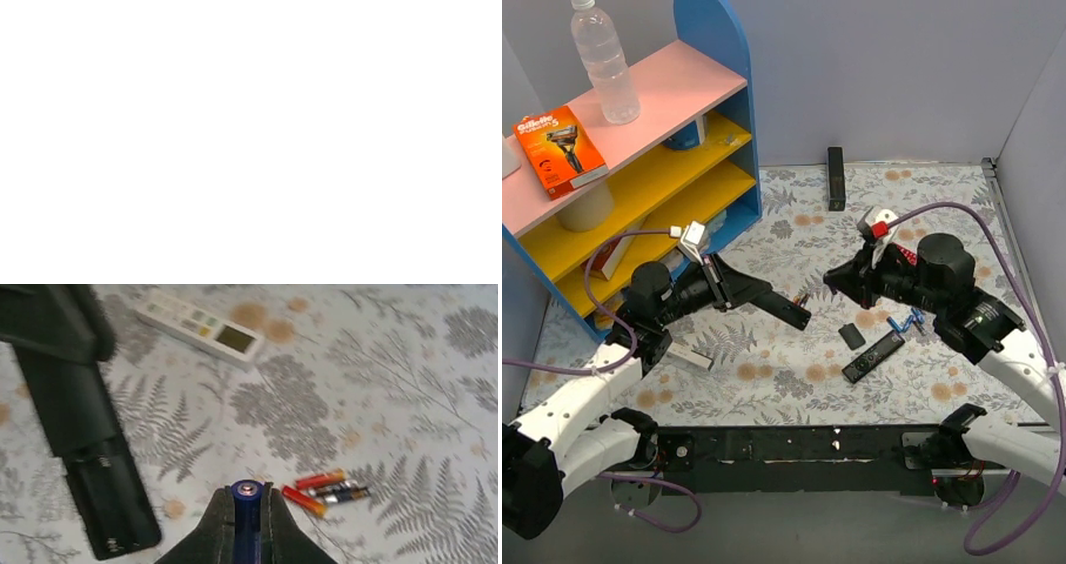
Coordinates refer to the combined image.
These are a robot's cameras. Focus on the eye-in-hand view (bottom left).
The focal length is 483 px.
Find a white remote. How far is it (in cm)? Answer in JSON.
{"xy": [196, 324], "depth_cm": 49.5}
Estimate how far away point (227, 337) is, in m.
0.484
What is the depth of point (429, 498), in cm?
41.0
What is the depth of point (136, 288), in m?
0.551
